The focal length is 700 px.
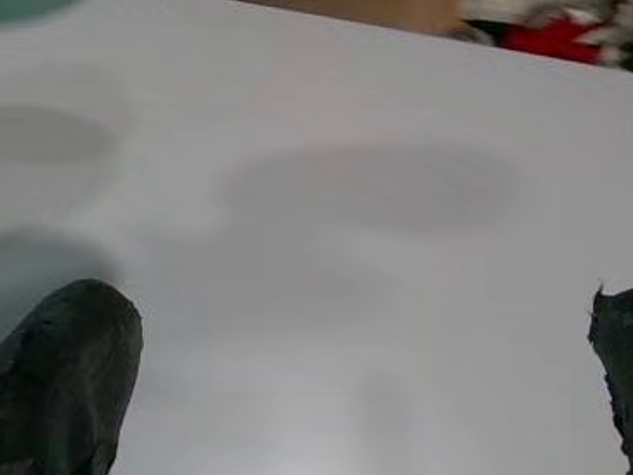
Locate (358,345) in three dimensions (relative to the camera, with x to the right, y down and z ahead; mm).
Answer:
(16, 41, 265)

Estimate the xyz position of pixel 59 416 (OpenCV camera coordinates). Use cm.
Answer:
(-2.7, 1.9, 7.2)

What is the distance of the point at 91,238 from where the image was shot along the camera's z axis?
1.030 ft

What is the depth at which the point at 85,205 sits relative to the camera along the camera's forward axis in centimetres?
33.5

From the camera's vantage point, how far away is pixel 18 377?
0.228 ft

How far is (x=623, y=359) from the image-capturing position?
0.091 meters

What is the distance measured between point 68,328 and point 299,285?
0.214 metres

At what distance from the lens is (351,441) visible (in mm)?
229

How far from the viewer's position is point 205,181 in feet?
1.171

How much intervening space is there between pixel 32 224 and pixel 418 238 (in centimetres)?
17.6

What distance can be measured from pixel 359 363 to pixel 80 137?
21.8 centimetres

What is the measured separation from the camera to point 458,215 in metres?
0.341

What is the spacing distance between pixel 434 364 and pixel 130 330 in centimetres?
17.9

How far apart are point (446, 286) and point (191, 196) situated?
5.19 inches

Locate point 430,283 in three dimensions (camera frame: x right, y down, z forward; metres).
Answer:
(0.048, 0.020, 0.298)

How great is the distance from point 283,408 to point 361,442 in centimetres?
2.9

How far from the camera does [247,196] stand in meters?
0.347

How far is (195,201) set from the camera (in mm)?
341
